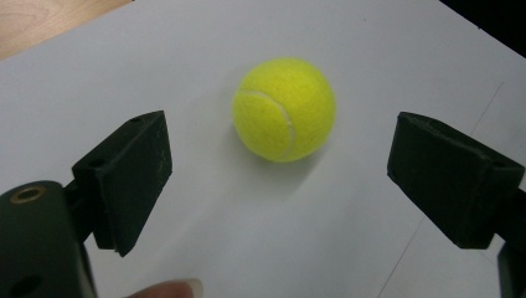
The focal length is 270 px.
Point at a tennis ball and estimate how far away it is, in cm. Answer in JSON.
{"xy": [283, 104], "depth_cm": 14.8}
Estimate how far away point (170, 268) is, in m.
0.156
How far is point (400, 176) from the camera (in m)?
0.094
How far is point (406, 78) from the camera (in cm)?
25.9
